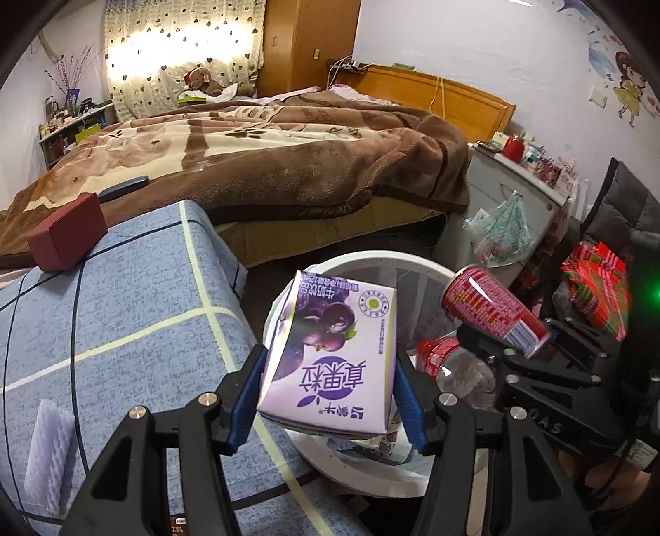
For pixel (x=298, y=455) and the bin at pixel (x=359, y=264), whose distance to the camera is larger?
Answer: bin at pixel (x=359, y=264)
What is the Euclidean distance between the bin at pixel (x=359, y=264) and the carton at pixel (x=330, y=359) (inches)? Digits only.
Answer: 7
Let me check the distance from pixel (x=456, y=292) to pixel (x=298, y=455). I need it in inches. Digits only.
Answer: 6
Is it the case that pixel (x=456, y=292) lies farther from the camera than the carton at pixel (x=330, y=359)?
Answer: yes
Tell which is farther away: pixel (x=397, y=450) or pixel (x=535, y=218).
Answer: pixel (x=535, y=218)
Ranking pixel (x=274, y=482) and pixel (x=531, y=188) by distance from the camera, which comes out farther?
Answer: pixel (x=531, y=188)
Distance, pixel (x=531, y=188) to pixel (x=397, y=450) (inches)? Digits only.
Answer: 34
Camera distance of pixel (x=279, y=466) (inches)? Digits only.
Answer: 5
